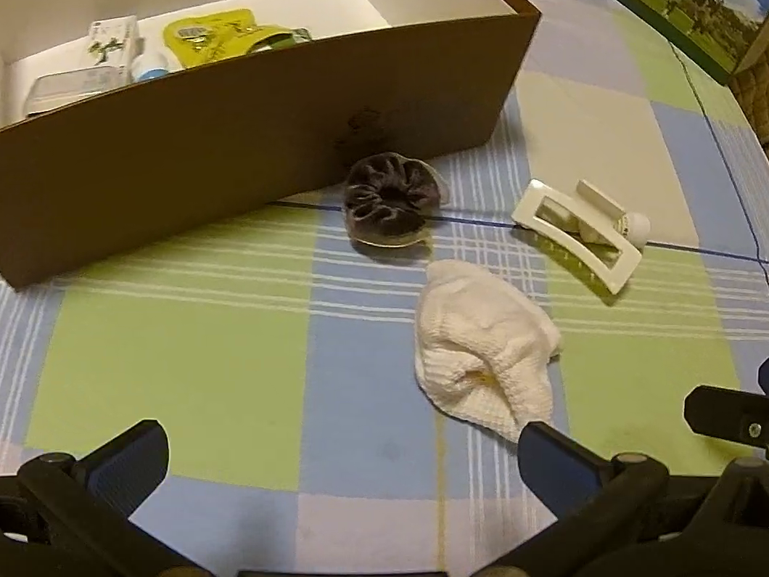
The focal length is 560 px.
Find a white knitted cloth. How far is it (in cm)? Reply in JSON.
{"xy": [484, 342], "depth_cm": 24.8}
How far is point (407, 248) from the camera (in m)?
0.312
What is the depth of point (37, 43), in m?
0.331
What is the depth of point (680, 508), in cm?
8.1
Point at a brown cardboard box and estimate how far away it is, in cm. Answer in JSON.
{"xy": [415, 54], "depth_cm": 24.9}
